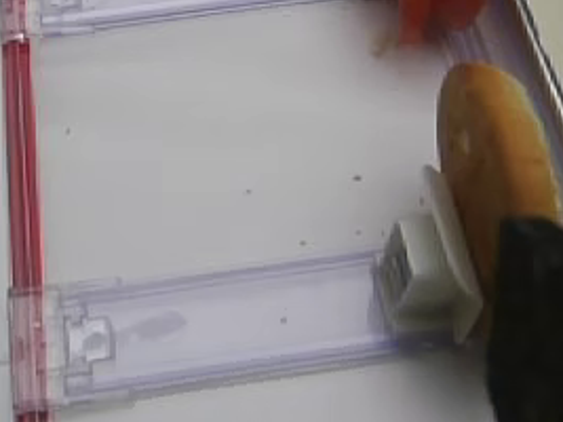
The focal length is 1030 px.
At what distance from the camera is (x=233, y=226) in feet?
1.140

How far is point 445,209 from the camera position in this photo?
1.008 ft

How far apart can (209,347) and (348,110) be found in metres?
0.098

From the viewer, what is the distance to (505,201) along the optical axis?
27.0cm

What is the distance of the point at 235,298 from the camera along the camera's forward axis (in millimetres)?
337

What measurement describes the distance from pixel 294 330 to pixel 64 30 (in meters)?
0.139

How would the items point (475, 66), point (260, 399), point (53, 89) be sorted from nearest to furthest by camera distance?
point (475, 66)
point (260, 399)
point (53, 89)

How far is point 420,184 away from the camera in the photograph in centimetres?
35.9

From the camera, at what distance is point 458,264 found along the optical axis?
0.298m

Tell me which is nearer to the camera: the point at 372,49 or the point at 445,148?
the point at 445,148

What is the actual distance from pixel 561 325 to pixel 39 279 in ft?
0.814

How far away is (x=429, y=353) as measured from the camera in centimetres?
33.4

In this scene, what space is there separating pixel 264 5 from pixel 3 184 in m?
0.119

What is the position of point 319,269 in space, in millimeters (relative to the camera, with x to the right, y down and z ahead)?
(12, 18, 343)

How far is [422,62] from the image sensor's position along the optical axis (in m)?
0.378

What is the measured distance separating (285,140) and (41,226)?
89 millimetres

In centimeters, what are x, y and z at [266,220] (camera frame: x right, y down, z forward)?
(-0.5, 0.3, 34.9)

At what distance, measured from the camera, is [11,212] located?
0.343 meters

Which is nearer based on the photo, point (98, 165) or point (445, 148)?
point (445, 148)

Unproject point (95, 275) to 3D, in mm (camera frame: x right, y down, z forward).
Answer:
(-60, 21, 337)

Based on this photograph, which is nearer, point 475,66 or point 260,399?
point 475,66

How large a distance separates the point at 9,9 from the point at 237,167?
0.350ft

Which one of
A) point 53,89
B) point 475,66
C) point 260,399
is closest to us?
point 475,66
